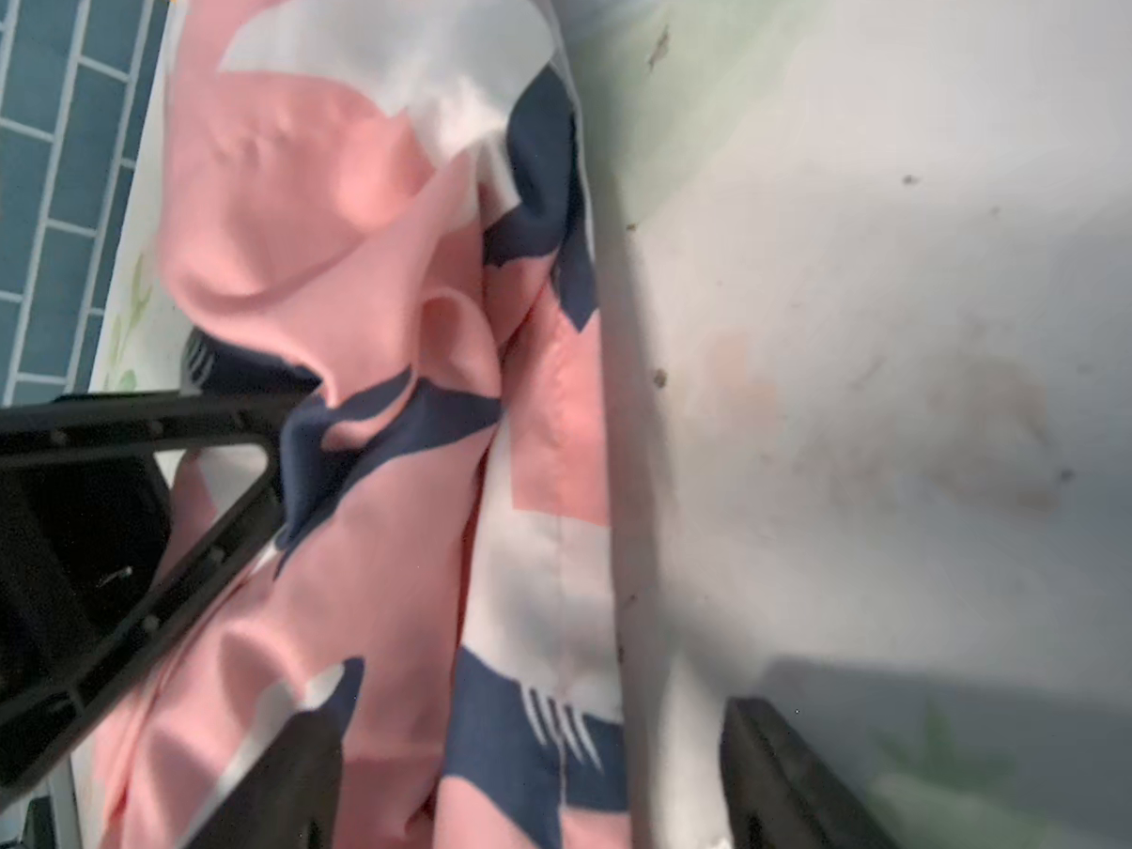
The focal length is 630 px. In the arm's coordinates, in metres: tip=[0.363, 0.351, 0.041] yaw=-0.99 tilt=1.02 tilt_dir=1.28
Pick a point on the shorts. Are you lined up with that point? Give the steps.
Shorts: pixel (384, 252)
Spot straight below the gripper: (572, 702)
Offset right in the picture ≈ -0.011 m
Offset up in the picture ≈ 0.068 m
Picture right, in the arm's axes = (cos(yaw), sin(yaw)) = (cos(-0.99), sin(-0.99)) = (0.549, -0.836)
Picture up, in the arm's axes = (-sin(yaw), cos(yaw)) = (0.836, 0.549)
Move = offset right × picture right + offset up × picture up = -0.011 × (0.549, -0.836) + 0.068 × (0.836, 0.549) = (0.051, 0.047) m
Target = tip + move = (0.363, 0.351) + (0.051, 0.047) = (0.414, 0.398) m
Length of the move = √(0.051² + 0.047²) = 0.069 m
Lined up (within 0.02 m)? 0.069 ≥ 0.02, so no
